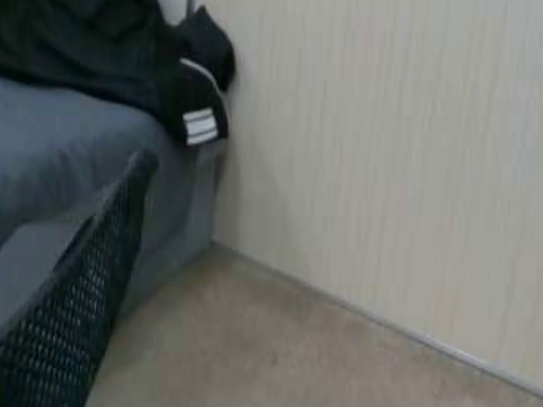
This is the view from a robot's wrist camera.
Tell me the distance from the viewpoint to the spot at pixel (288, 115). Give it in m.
1.077
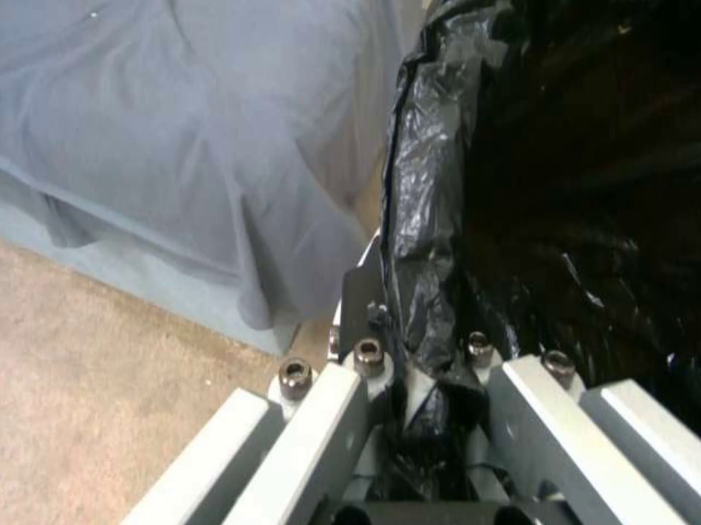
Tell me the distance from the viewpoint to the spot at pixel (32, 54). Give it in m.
0.367
